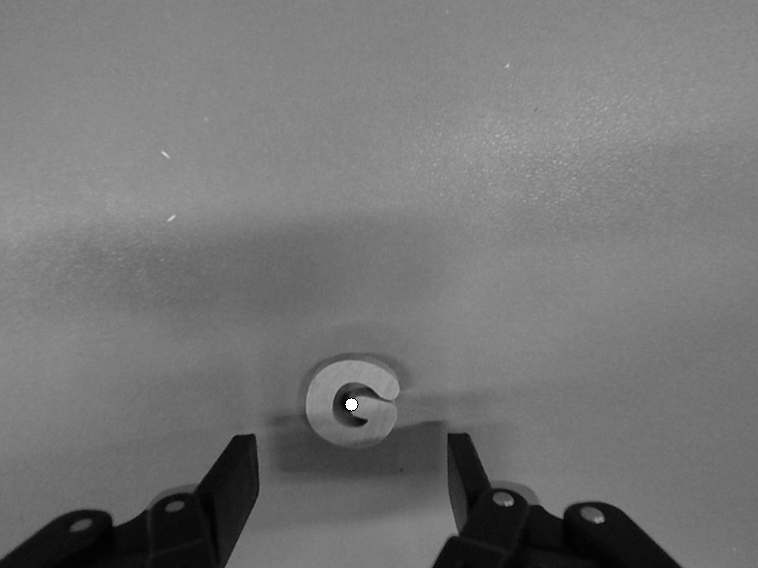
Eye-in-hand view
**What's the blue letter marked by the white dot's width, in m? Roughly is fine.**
~0.03 m.

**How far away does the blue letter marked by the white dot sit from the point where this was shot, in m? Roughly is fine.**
~0.15 m.

